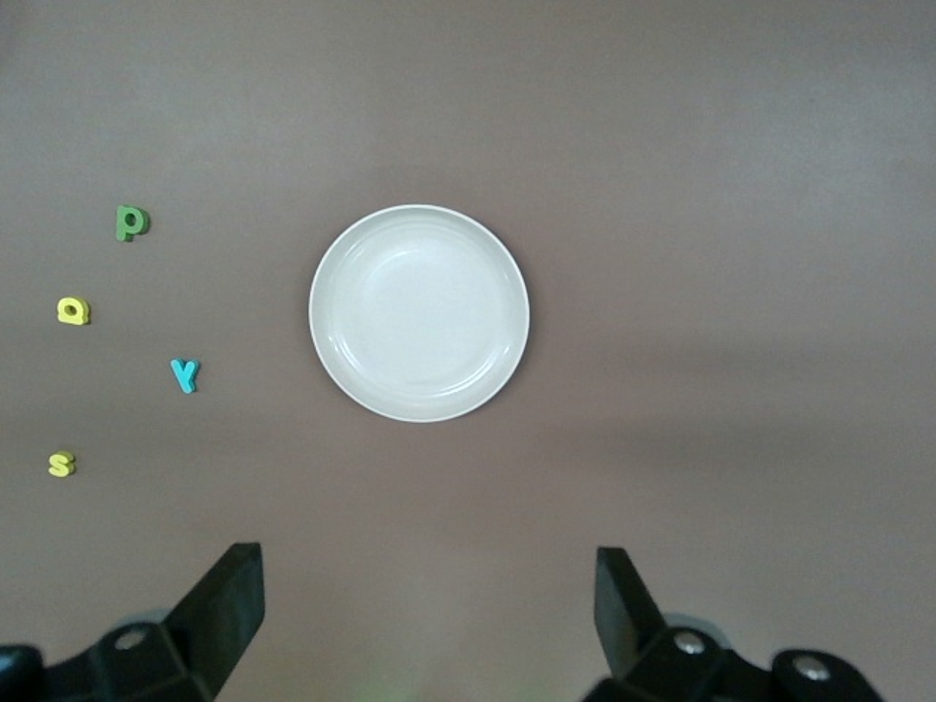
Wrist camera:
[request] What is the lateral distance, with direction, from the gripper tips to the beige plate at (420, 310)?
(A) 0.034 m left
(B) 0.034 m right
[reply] (A) 0.034 m left
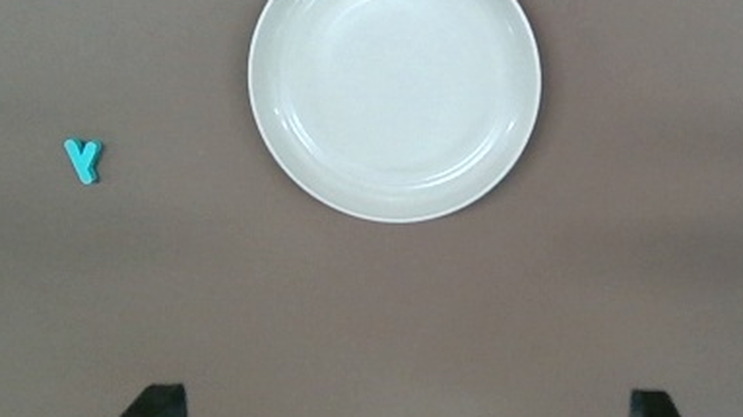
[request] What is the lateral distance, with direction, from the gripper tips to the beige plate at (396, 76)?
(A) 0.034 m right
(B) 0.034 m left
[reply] (B) 0.034 m left
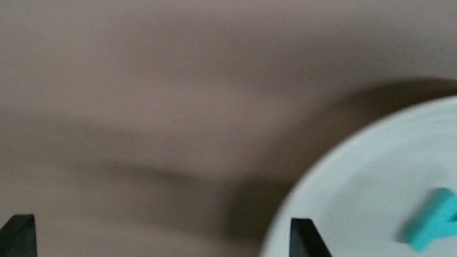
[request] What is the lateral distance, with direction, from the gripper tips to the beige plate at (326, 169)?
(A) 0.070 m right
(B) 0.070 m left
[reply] (A) 0.070 m right
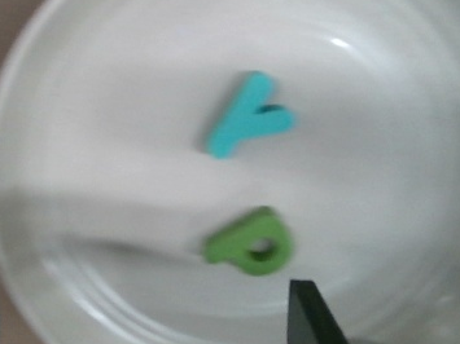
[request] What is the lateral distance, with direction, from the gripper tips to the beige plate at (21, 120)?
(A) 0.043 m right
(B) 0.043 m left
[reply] (B) 0.043 m left
